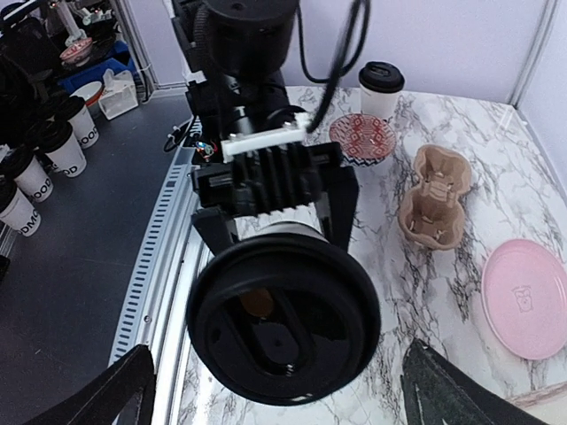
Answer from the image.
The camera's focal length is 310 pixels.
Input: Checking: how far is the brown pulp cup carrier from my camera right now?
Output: Roughly 449 millimetres from the viewpoint.
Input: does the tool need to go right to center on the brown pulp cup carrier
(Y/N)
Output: Y
